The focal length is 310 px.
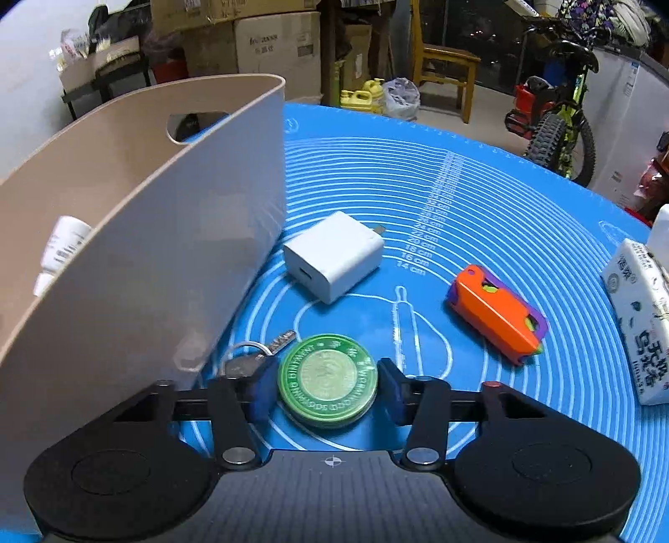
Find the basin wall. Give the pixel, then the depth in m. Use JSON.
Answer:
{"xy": [167, 251], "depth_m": 0.104}

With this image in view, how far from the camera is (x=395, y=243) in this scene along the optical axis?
0.235 metres

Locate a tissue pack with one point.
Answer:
[644,309]

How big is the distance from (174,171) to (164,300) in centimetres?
5.0

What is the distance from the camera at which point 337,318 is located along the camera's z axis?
19.5cm

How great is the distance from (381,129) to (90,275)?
397 mm

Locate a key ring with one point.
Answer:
[251,359]

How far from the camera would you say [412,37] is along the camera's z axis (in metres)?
1.298

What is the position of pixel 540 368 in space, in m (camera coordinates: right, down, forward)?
(0.135, 0.048, 0.167)

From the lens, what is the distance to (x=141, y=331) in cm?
10.0

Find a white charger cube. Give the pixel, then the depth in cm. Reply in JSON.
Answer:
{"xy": [335, 255], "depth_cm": 18.9}

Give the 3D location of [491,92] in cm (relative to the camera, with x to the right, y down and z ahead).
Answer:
(145.6, -186.2, 215.5)

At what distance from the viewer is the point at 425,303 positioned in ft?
0.658

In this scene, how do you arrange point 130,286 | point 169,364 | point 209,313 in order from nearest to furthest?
1. point 130,286
2. point 169,364
3. point 209,313

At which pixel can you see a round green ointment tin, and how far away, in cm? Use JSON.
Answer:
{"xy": [328, 378], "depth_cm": 13.2}

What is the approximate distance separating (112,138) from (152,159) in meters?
0.050

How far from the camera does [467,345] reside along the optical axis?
180mm

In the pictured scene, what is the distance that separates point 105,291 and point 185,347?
62 mm

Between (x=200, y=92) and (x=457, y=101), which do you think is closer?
(x=200, y=92)

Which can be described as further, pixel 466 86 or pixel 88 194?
pixel 466 86

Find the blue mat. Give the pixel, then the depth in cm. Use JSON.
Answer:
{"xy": [460, 188], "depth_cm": 28.6}

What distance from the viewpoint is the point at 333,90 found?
1070mm

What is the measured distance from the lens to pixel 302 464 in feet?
0.180
